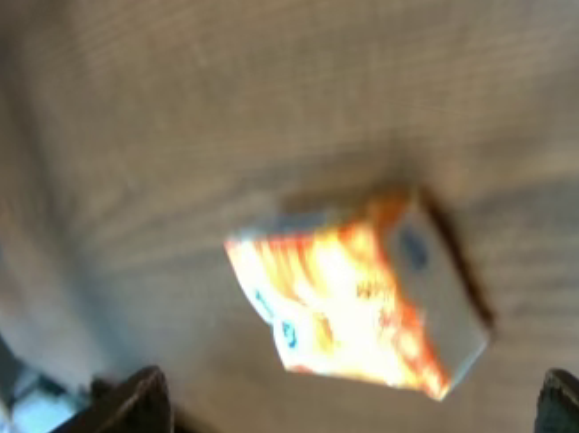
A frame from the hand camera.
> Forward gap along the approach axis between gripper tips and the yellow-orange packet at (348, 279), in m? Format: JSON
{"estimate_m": 0.055}
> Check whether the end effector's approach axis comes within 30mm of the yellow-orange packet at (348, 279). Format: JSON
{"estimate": true}
